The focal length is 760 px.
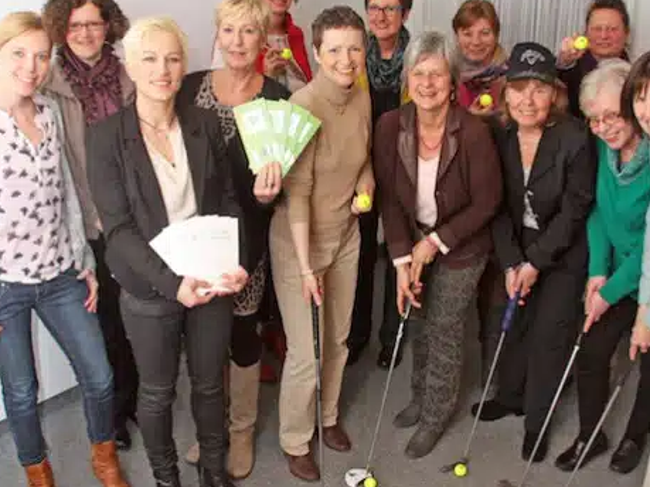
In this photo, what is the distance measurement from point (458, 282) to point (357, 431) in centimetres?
78

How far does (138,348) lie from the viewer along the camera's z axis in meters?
2.26

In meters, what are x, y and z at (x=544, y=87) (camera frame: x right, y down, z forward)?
(0.72, -0.52, 2.49)

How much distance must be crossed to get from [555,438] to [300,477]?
1.03m

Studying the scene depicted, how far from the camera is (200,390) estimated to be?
243 centimetres

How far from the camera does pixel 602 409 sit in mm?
2801

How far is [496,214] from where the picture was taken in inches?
103

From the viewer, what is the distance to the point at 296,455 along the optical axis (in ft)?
9.08

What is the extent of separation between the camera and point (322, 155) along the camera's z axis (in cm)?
240

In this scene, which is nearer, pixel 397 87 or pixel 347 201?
pixel 347 201

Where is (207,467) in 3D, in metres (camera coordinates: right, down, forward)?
(-0.39, 0.75, 2.58)

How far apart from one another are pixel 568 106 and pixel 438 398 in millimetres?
1243

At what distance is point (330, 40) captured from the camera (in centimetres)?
232

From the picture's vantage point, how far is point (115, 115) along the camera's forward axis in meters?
2.12

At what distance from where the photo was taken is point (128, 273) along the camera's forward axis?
2.17 metres

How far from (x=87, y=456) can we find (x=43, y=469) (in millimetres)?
407

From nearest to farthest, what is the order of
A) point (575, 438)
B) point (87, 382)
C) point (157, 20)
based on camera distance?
1. point (157, 20)
2. point (87, 382)
3. point (575, 438)

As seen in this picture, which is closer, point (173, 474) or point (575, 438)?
point (173, 474)

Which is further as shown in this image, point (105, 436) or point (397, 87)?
point (397, 87)

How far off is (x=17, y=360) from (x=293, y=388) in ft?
2.97

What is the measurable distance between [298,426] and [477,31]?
178 cm

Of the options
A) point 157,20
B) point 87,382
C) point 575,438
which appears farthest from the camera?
point 575,438

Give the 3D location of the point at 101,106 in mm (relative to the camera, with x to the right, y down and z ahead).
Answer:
(-723, -442, 2492)
